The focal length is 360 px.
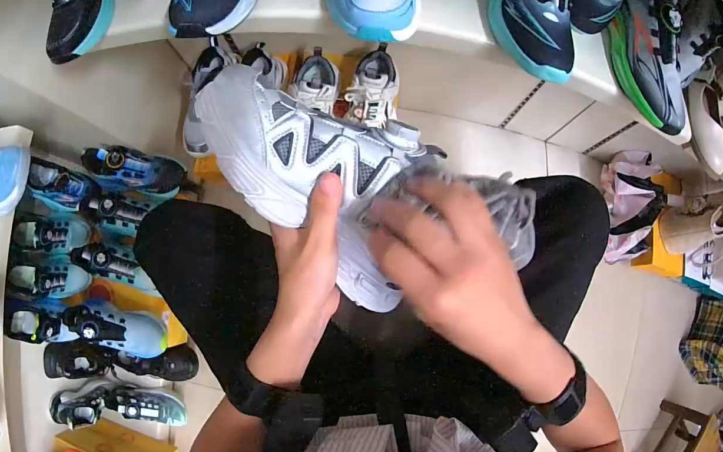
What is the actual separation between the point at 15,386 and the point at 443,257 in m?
0.892

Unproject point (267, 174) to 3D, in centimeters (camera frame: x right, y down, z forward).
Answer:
(-6.3, -3.6, 24.0)

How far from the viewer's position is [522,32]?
0.318 meters

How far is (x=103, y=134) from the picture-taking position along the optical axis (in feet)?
1.853

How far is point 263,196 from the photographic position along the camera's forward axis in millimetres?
243

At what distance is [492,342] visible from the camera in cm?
21.7

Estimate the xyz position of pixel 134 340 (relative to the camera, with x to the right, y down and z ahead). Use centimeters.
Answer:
(-45.0, 22.3, 59.4)

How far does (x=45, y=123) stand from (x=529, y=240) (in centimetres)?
78.6

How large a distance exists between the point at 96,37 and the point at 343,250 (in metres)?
0.430

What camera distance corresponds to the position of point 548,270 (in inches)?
17.77

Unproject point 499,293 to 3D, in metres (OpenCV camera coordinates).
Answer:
(0.086, 0.038, 0.210)

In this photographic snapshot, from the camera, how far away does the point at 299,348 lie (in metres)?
0.264

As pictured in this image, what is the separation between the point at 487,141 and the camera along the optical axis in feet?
3.241

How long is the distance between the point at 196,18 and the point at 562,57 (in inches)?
14.74

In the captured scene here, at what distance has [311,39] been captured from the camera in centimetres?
73.7

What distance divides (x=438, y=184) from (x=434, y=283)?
0.061m

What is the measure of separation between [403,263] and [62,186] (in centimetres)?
73.4

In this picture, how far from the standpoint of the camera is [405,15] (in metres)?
0.314
